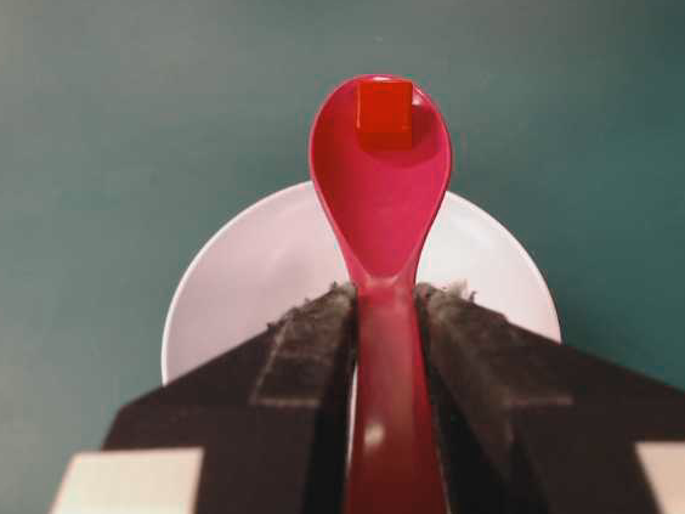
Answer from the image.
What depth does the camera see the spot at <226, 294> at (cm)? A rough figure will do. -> About 34 cm
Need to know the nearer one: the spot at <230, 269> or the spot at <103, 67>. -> The spot at <230, 269>
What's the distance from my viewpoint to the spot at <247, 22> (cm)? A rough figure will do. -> About 49 cm
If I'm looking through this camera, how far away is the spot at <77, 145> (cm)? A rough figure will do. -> About 45 cm
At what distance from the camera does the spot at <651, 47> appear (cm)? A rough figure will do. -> About 47 cm
